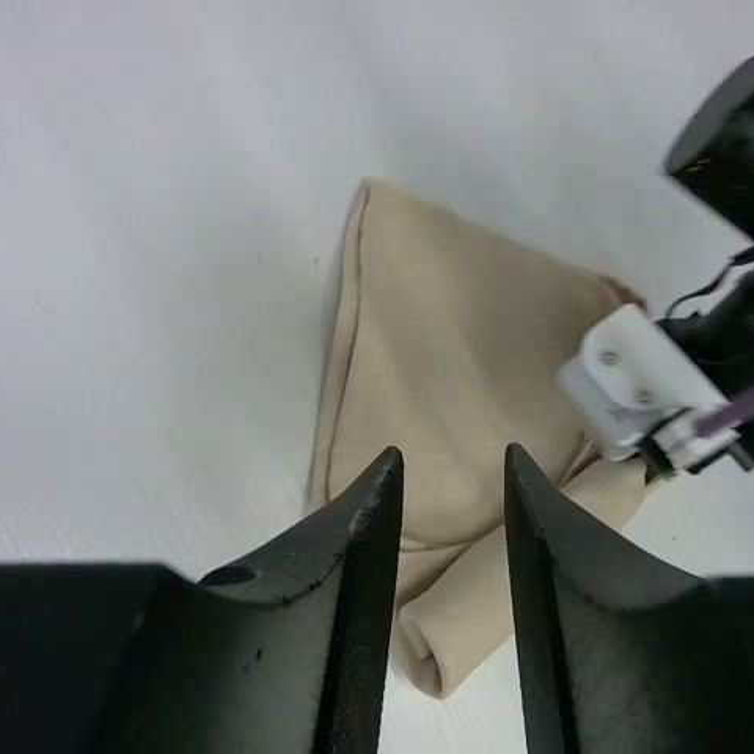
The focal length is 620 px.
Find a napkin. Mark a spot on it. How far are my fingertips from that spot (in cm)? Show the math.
Where the fingertips would meet: pixel (447, 457), depth ≈ 14.9 cm
Napkin: pixel (446, 362), depth ≈ 34.9 cm
Ahead = object depth - fingertip depth = 34.9 - 14.9 = 20.0 cm
Right of the fingertips ≈ -0.3 cm
Down from the fingertips ≈ -2.9 cm
Total distance = √(ahead² + right² + down²) = √(20.0² + (-0.3)² + (-2.9)²) = 20.2 cm
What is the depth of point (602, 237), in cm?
41.9
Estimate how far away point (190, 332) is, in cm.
28.8
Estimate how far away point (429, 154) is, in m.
0.365
